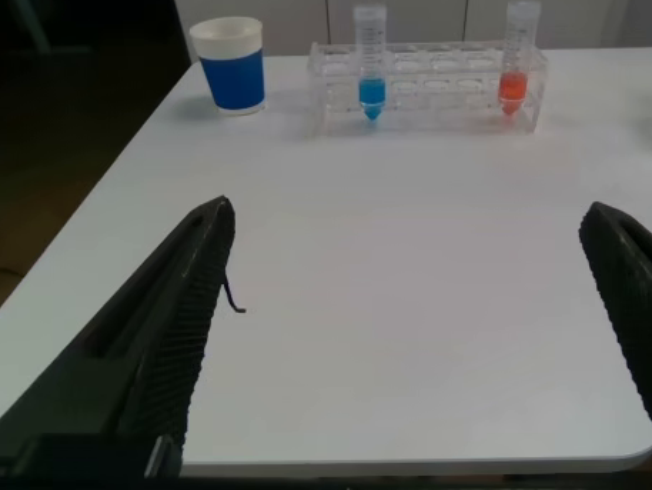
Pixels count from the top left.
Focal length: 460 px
Which direction, left or right as seen by the camera, moves the cup horizontally farther from the blue-pigment test tube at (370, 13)?
=> left
If the blue-pigment test tube tows the cup behind it, which way is the pair heading in the image, right or left?
=> right
